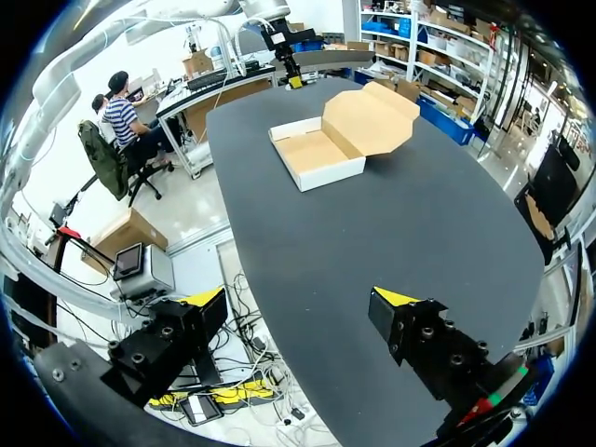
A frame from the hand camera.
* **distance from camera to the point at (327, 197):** 35 cm.
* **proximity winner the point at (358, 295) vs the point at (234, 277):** The point at (358, 295).
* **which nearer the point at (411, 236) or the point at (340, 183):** The point at (411, 236).
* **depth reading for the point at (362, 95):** 40 cm.
